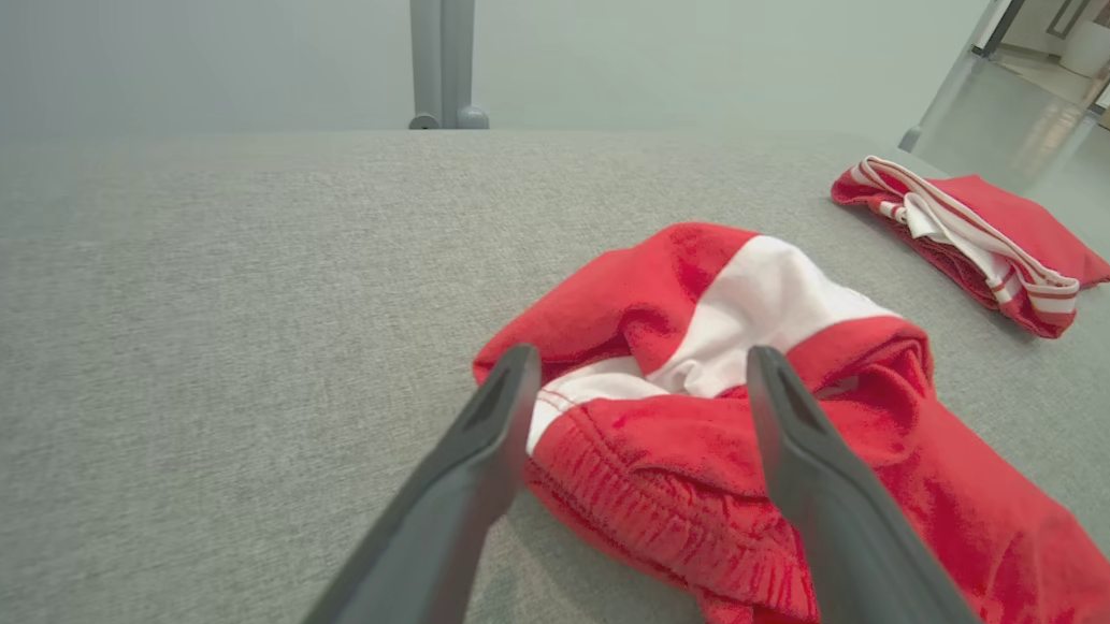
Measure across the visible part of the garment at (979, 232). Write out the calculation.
Physical span ≈ 15.5 cm
Edges: (870, 156), (1076, 300)
Apparent span = √((1076 − 870)² + (300 − 156)²) = 251 px
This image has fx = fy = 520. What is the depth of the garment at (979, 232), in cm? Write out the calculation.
Distance from the camera = focal length × physical span / apparent span = 520 × 15.5 / 251 = 32.1 cm
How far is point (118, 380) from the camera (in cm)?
16.6
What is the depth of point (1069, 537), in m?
0.160
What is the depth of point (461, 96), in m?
0.658
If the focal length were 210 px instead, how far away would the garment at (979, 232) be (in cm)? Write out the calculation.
Distance from the camera = focal length × physical span / apparent span = 210 × 15.5 / 251 = 13.0 cm
